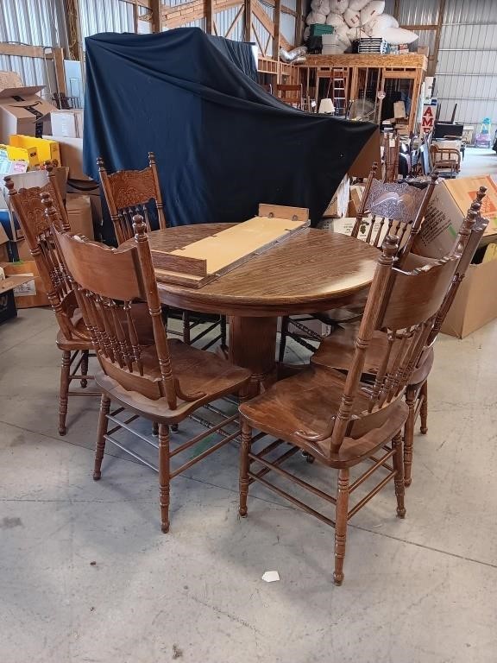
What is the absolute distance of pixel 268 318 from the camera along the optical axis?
93.0 inches

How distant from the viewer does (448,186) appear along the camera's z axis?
326 cm

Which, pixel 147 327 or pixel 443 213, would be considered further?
pixel 443 213

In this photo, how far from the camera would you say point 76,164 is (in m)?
4.42

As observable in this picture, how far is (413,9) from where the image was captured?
14.2m

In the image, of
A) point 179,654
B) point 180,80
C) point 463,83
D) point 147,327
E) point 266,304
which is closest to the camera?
point 179,654

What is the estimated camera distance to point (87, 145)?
3520 mm

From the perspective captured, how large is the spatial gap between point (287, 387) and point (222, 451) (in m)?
0.60

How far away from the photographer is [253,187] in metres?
3.28

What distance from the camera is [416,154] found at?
791 centimetres

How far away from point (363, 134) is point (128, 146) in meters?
1.51

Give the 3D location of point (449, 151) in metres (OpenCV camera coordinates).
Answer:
(3.47, -3.11, 8.95)

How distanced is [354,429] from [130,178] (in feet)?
6.19

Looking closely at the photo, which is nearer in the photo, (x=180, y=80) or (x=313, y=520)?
(x=313, y=520)

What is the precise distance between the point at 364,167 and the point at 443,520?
2311mm

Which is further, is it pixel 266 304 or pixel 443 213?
pixel 443 213

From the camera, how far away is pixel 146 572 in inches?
65.9

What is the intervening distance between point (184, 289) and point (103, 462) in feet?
2.96

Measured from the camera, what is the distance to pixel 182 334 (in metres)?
3.04

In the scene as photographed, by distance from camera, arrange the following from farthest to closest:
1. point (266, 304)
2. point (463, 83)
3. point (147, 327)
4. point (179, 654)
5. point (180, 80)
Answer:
point (463, 83)
point (180, 80)
point (147, 327)
point (266, 304)
point (179, 654)

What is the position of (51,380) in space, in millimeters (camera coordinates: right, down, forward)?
(-1060, 262, 2785)

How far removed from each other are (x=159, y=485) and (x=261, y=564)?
511 millimetres

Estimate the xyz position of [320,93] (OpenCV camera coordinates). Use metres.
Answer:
(1.74, -5.75, 12.52)
